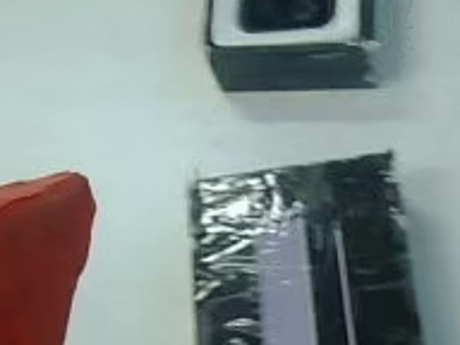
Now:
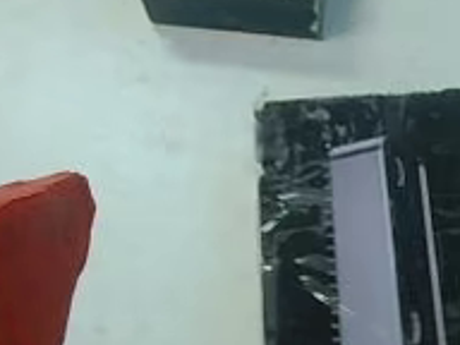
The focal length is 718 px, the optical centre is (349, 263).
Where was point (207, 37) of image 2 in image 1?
[272, 97]
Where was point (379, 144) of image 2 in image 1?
moved
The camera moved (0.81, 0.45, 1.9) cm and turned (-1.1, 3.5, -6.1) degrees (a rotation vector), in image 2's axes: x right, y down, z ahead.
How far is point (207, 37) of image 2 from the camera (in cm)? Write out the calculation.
In image 1: (272, 97)
Lens distortion: small
Corrected for the turn = (272, 97) rotated by (1.1, -3.5, 6.1) degrees = (246, 71)
Shift in x = 246 - 207 = 39 px
Pixels from centre = 246 - 349 = -103 px
Depth = (focal length * move right - pixels from centre * move ahead) / shift = (718 * 0.81 - (-103) * 1.9) / 39 = (581.58 - (-195.7)) / 39 = 777.28 / 39 = 19.9 cm
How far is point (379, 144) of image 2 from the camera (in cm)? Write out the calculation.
In image 1: it moved, so can't triangulate
Depth ~ 16.1 cm
